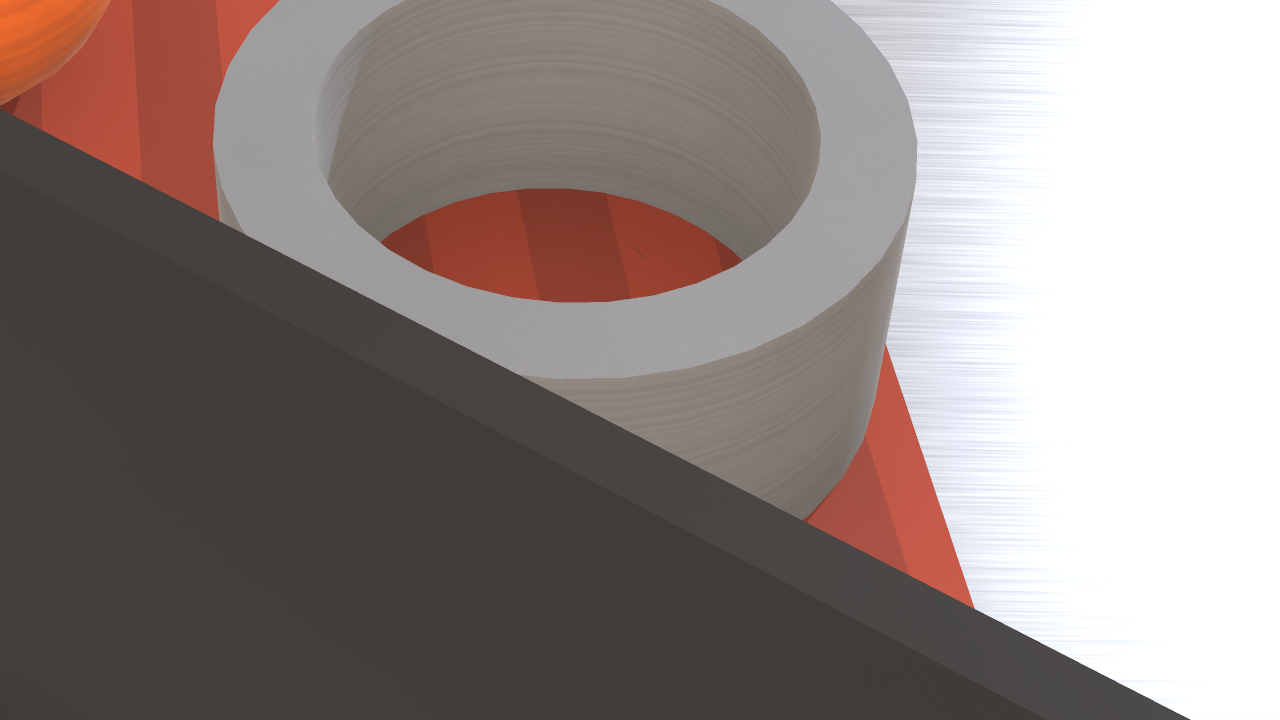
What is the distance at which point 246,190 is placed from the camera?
0.354 meters

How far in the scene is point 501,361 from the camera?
33.3 cm

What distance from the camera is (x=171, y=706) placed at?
303 millimetres

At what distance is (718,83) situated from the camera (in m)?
0.400

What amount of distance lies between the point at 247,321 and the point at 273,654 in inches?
2.13

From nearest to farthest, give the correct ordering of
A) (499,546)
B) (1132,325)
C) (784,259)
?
(499,546) < (784,259) < (1132,325)

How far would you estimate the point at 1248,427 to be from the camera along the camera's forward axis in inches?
15.83

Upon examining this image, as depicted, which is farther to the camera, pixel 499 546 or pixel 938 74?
pixel 938 74

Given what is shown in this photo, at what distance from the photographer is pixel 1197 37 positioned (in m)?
0.472

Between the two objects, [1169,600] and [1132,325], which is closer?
[1169,600]

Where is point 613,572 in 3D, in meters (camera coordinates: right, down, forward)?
(-0.002, 0.020, 0.232)

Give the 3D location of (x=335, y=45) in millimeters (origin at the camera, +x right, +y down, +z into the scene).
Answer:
(-47, -48, 377)

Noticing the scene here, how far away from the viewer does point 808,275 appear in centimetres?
34.9

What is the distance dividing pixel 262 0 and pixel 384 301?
0.138 m

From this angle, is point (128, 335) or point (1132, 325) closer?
point (128, 335)

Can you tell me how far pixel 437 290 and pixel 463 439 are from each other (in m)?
0.112

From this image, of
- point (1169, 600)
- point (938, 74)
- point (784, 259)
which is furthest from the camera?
point (938, 74)

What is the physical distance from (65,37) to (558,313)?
4.73 inches

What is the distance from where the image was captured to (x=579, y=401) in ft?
1.101

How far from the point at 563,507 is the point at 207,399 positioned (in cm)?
4.5

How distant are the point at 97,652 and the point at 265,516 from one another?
0.055m

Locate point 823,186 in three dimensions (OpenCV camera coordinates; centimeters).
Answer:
(2.7, -2.5, 36.2)

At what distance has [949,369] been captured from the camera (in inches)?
16.03
